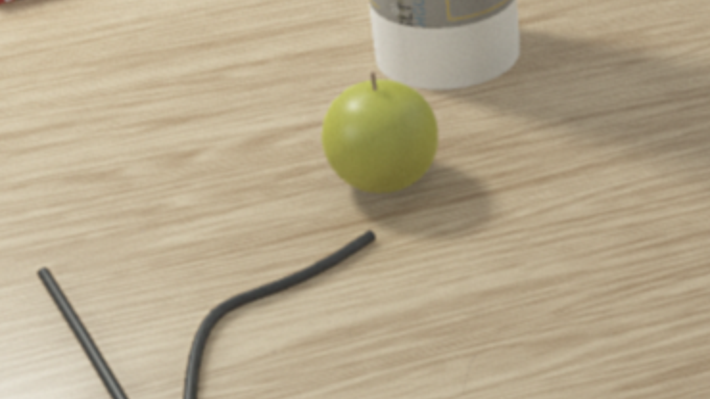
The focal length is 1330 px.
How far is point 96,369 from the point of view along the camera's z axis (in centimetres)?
60.3

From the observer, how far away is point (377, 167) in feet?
2.188

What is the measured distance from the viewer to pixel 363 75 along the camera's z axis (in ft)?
2.629

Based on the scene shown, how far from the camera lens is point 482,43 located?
766 millimetres

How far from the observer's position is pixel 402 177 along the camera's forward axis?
67.3 centimetres

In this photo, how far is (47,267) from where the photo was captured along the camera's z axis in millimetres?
669
